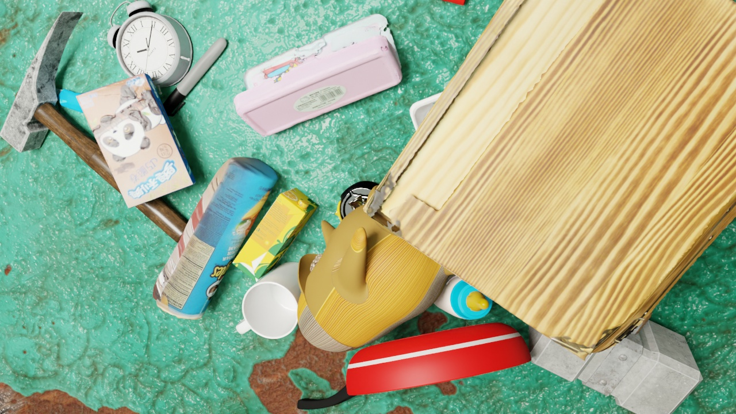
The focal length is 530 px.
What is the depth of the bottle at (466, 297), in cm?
60.8
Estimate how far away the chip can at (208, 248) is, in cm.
70.1
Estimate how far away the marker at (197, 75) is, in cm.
70.0
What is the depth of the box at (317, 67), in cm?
64.7
